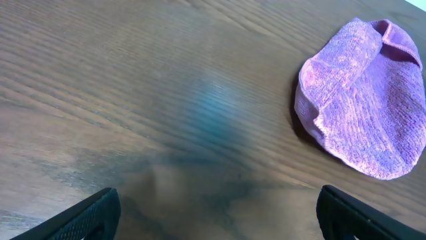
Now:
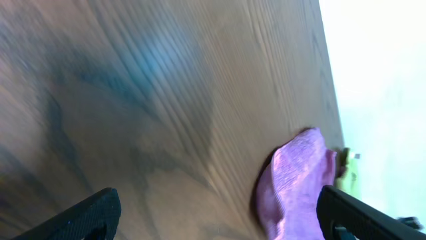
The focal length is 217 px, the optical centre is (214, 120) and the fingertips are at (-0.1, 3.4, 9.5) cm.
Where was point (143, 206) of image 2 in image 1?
[240, 238]
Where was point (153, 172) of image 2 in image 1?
[230, 205]
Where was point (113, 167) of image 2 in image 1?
[195, 221]
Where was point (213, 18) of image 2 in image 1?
[201, 51]
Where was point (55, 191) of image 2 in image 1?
out of view
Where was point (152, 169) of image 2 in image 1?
[228, 203]
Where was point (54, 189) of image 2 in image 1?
out of view
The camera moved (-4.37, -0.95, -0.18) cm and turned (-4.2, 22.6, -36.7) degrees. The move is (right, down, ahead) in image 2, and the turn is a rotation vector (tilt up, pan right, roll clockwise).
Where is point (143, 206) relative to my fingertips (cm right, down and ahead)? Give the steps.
In image 1: (240, 238)
Lens distortion: small
Corrected for the turn = (240, 238) rotated by (4.2, -22.6, 36.7) degrees = (82, 193)
Parallax in x = 82 − 143 = -61 px
Pixels from centre = 82 − 214 = -132 px
Depth = (focal length × move right − pixels from centre × move ahead) / parallax = (217 × (-4.37) − (-132) × (-0.18)) / (-61) = (-948.29 − 23.76) / (-61) = -972.05 / (-61) = 15.9 cm
Right of the camera = (x − centre x) × depth / focal length = (143 − 214) × 15.9 / 217 = -5.2 cm
Down from the camera = (y − centre y) × depth / focal length = (206 − 120) × 15.9 / 217 = 6.3 cm
Offset = (right, down, depth) − fingertips = (-5.2, 6.3, 15.9) − (-0.1, 3.4, 9.5) = (-5.1, 2.9, 6.4) cm
Would the fingertips close on that exact spot? no
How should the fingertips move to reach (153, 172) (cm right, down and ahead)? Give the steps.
In image 1: (230, 205)
Lens distortion: small
Corrected for the turn = (230, 205) rotated by (4.2, -22.6, 36.7) degrees = (94, 159)
Parallax in x = 94 − 153 = -59 px
Pixels from centre = 94 − 214 = -120 px
Depth = (focal length × move right − pixels from centre × move ahead) / parallax = (217 × (-4.37) − (-120) × (-0.18)) / (-59) = (-948.29 − 21.6) / (-59) = -969.89 / (-59) = 16.4 cm
Right of the camera = (x − centre x) × depth / focal length = (153 − 214) × 16.4 / 217 = -4.6 cm
Down from the camera = (y − centre y) × depth / focal length = (172 − 120) × 16.4 / 217 = 3.9 cm
Offset = (right, down, depth) − fingertips = (-4.6, 3.9, 16.4) − (-0.1, 3.4, 9.5) = (-4.5, 0.5, 6.9) cm
Would the fingertips close on that exact spot? no
